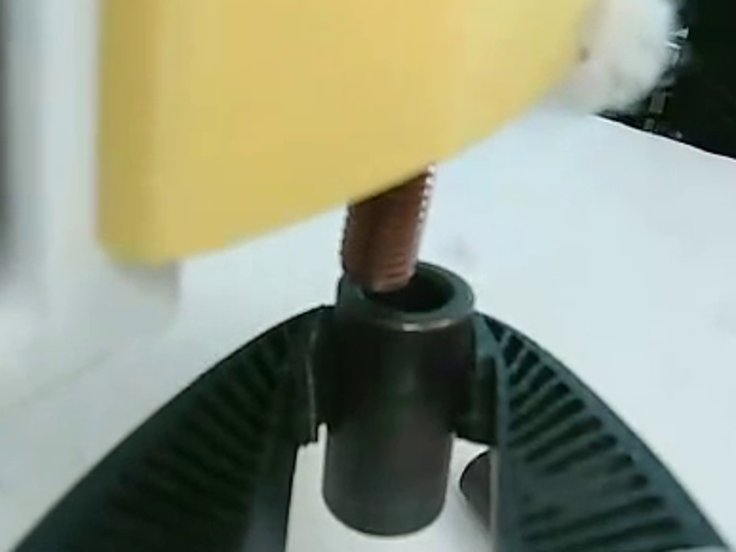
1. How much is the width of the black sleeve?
around 22 millimeters
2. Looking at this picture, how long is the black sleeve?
around 40 millimeters
